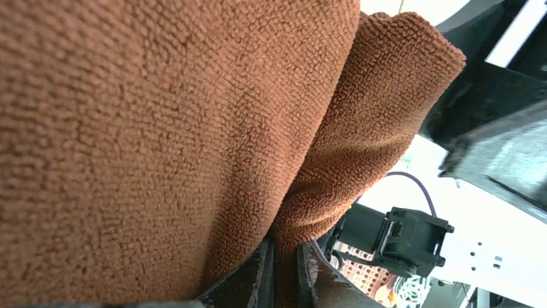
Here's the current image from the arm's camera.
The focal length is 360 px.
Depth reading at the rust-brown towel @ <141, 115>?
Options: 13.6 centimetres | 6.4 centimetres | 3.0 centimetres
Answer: 6.4 centimetres
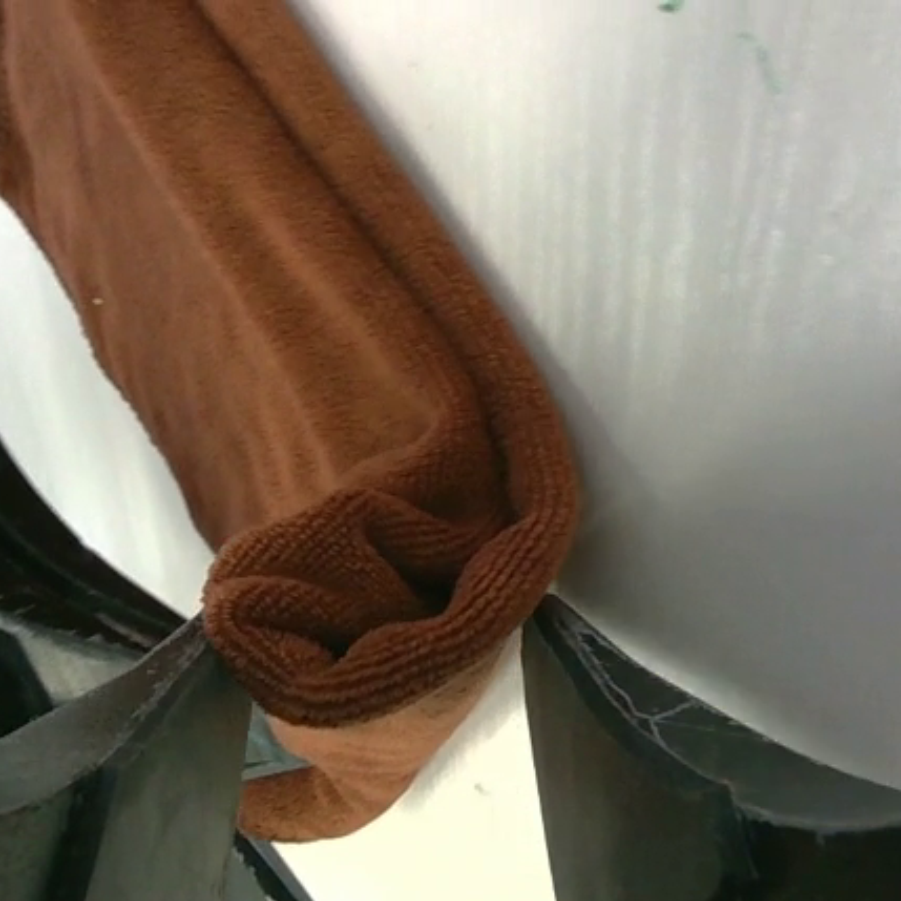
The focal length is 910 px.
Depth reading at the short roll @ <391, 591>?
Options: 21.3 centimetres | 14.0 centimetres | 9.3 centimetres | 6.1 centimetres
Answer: 14.0 centimetres
